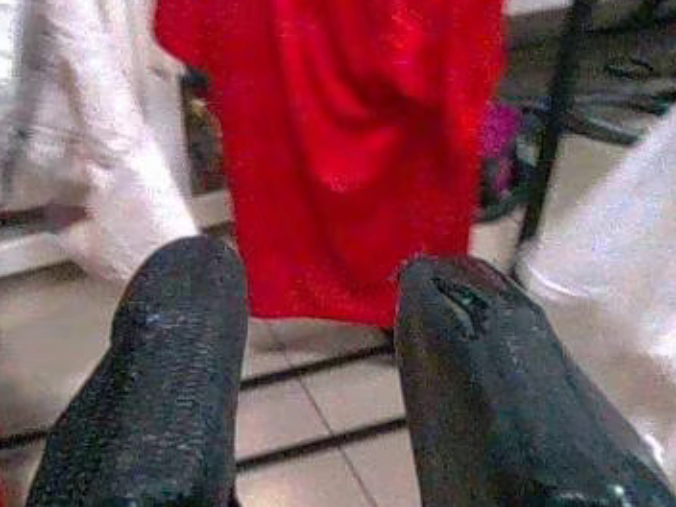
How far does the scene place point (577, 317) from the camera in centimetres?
45.3

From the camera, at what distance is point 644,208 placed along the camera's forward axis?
0.434m

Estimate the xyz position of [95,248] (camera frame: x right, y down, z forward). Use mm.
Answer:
(-211, -3, 656)

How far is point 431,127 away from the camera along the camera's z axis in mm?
768

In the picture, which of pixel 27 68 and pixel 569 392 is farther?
pixel 27 68

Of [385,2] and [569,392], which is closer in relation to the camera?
[569,392]

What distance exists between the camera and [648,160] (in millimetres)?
427

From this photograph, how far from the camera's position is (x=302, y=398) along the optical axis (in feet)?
3.606

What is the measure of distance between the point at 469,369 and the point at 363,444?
3.262ft

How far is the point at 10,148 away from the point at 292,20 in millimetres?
303

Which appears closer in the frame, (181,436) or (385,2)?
(181,436)

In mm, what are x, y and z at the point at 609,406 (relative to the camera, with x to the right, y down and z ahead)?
(23, 13, 70)

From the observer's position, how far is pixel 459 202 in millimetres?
839

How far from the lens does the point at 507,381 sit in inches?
2.70

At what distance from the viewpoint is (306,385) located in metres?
1.119

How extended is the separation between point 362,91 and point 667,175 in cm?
39.8

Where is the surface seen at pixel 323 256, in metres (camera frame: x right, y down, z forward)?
(-0.019, 0.004, 0.909)

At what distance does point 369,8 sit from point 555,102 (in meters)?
0.373

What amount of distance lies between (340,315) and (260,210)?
16.6cm

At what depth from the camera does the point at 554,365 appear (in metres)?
0.071

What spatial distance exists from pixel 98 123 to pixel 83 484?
568 millimetres
